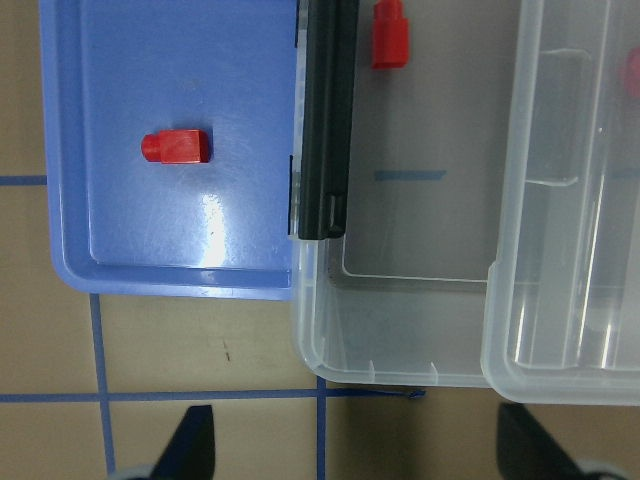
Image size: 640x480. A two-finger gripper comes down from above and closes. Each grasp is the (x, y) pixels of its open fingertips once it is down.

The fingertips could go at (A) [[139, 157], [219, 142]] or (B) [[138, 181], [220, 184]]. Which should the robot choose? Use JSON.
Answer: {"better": "A", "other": "misses"}

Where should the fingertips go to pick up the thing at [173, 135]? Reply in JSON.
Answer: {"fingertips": [[175, 121], [179, 173]]}

